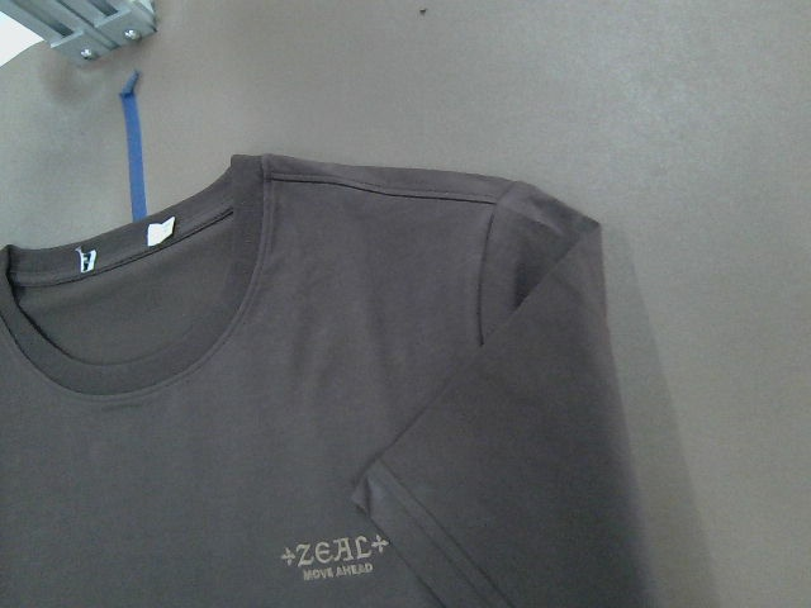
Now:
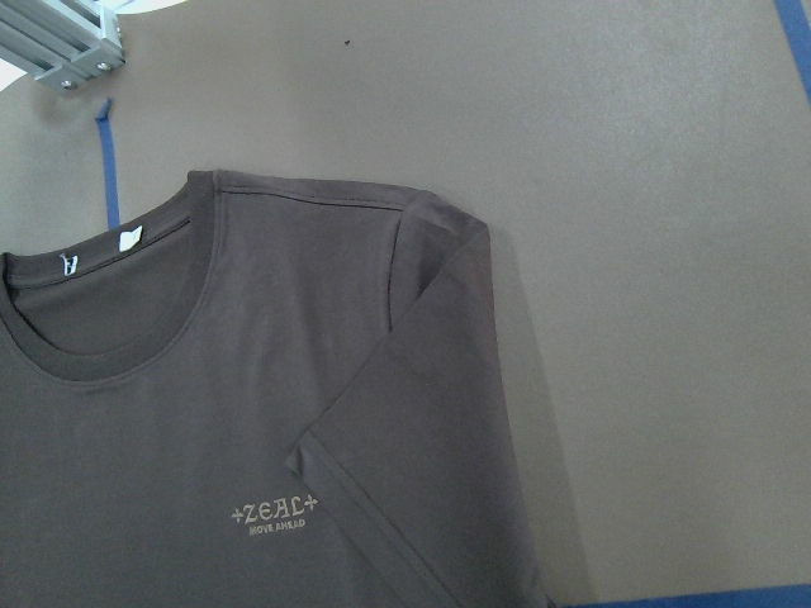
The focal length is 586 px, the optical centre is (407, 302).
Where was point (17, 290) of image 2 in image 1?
[22, 289]
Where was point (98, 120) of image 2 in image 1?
[122, 96]
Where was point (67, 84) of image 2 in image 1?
[88, 53]
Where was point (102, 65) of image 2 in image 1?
[129, 32]
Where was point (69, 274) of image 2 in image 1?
[85, 271]
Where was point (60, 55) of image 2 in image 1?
[82, 18]
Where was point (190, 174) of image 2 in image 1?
[234, 158]
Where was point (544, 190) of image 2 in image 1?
[666, 183]
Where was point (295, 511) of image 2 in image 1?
[361, 553]
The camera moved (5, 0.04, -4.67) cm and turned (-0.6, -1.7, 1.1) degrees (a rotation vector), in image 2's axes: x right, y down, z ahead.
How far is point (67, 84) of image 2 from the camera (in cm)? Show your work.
Same point in image 1: (88, 53)
Lens distortion: small
With the camera's turn undone = (88, 53) rotated by (0.6, 1.7, -1.1) degrees = (104, 56)
Disparity in x = 104 - 67 = 37 px
Pixels from centre = 104 - 407 = -303 px
Depth = (focal length · move right - pixels from centre · move ahead) / disparity = (586 · 5 - (-303) · (-4.67)) / 37 = (2930 - 1415.01) / 37 = 1514.99 / 37 = 40.9 cm
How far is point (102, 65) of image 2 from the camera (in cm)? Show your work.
Same point in image 1: (129, 32)
Lens distortion: small
With the camera's turn undone = (129, 32) rotated by (0.6, 1.7, -1.1) degrees = (144, 33)
Disparity in x = 144 - 102 = 42 px
Pixels from centre = 144 - 407 = -263 px
Depth = (focal length · move right - pixels from centre · move ahead) / disparity = (586 · 5 - (-263) · (-4.67)) / 42 = (2930 - 1228.21) / 42 = 1701.79 / 42 = 40.5 cm
